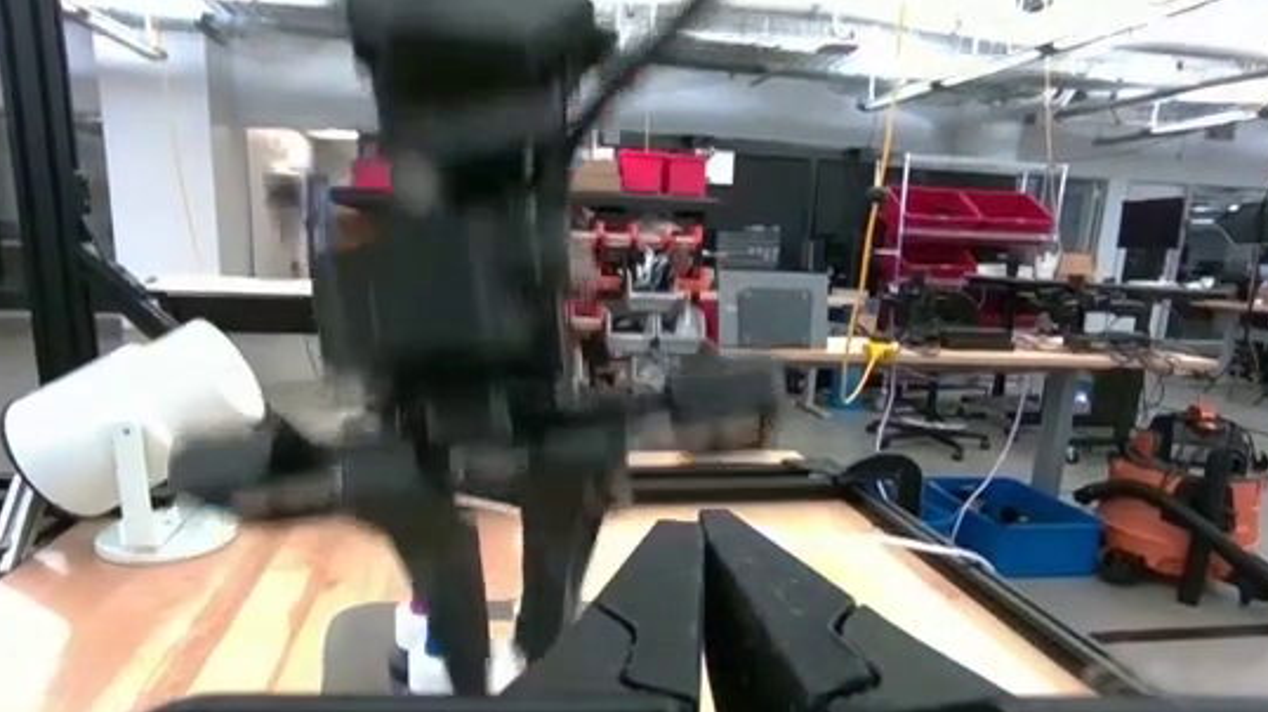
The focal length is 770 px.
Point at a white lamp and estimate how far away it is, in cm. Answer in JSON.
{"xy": [93, 430], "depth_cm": 55.8}
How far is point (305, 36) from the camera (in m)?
4.384
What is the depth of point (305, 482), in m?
0.230
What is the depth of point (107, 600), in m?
0.527
